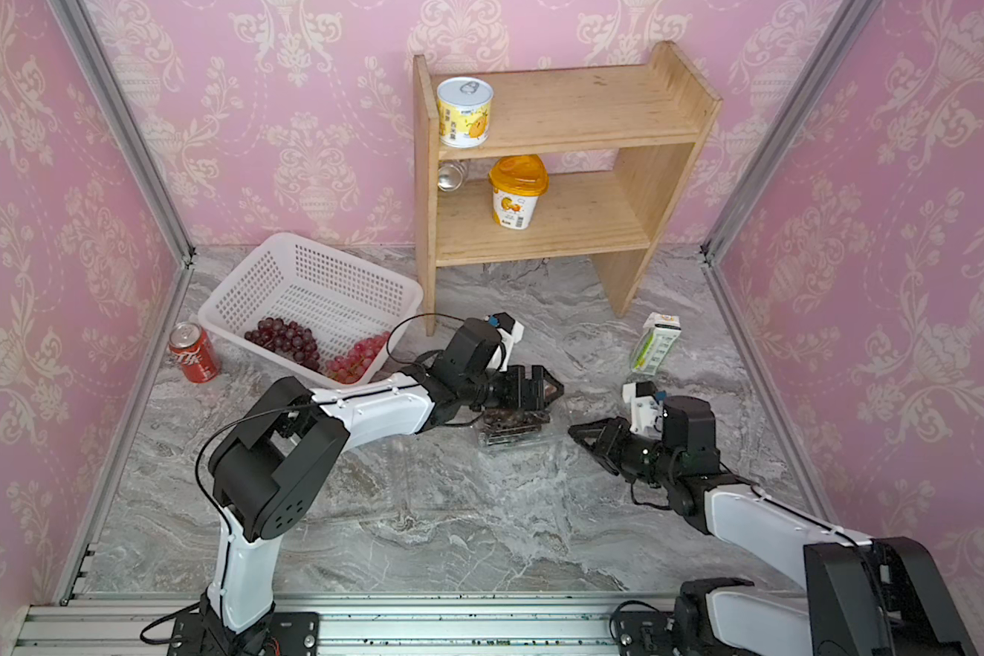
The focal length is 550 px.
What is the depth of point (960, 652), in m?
0.416
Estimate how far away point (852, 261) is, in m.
0.881
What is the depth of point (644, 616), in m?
0.767
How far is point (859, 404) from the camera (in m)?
0.861
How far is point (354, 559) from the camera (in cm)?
82.8
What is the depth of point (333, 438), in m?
0.504
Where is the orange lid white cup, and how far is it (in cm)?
(517, 182), 89.5 cm
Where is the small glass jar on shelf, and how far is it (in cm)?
(452, 173), 96.4 cm
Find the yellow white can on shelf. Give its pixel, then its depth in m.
(464, 117), 0.722 m
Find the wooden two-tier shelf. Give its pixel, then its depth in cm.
(584, 165), 109.5 cm
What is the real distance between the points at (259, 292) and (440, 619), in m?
0.663
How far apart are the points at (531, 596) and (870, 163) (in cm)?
82.8
